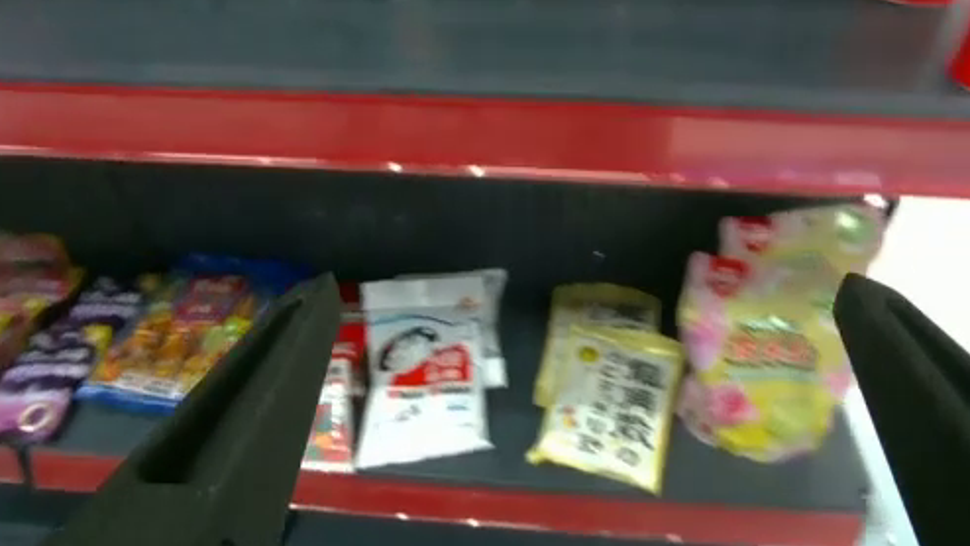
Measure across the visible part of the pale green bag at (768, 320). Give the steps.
Real size ≈ 25.4 cm
Edge pixels: (740, 456), (792, 210)
Size in pixels = √((792 - 740)² + (456 - 210)²) = 251 px
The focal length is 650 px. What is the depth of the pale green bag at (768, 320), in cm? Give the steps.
Distance from the camera = focal length × real size / size in pixels = 650 × 25.4 / 251 = 65.8 cm
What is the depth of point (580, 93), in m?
0.34
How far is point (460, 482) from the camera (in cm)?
65.6
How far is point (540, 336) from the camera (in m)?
0.79
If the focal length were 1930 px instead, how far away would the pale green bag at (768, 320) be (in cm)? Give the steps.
Distance from the camera = focal length × real size / size in pixels = 1930 × 25.4 / 251 = 195.3 cm
